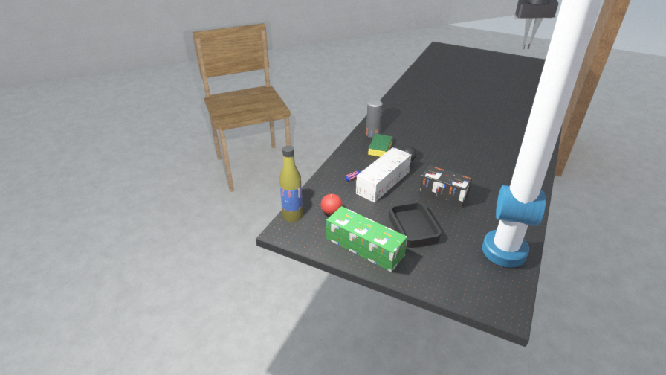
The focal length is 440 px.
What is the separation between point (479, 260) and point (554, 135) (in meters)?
0.377

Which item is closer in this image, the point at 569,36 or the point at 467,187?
the point at 569,36

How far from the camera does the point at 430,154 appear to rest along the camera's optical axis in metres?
1.551

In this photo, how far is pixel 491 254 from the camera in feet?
3.727

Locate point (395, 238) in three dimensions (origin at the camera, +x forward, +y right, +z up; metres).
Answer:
(1.117, 0.157, -0.129)

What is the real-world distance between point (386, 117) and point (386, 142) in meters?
0.239

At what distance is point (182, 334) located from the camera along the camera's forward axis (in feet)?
6.272

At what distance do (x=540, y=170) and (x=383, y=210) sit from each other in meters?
0.462

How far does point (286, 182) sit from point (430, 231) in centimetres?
42.5

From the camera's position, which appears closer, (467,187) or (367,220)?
(367,220)

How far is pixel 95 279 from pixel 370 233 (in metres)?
1.653

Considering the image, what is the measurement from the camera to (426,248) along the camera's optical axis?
1188 mm

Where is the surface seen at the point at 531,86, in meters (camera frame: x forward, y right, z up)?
(1.994, 0.896, 0.456)

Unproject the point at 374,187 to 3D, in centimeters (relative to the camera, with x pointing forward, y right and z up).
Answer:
(130.6, 12.2, 0.1)

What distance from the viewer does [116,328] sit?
1.934 m

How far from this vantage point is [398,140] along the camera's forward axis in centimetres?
162.1

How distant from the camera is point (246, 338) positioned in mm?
1895

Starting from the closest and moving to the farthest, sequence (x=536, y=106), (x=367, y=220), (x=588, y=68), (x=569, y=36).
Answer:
1. (x=569, y=36)
2. (x=536, y=106)
3. (x=367, y=220)
4. (x=588, y=68)

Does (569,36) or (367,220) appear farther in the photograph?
(367,220)

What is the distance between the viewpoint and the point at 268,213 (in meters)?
2.541

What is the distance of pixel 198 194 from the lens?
105.54 inches

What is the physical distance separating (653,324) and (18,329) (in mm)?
2802

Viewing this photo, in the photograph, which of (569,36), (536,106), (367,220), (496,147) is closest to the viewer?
(569,36)
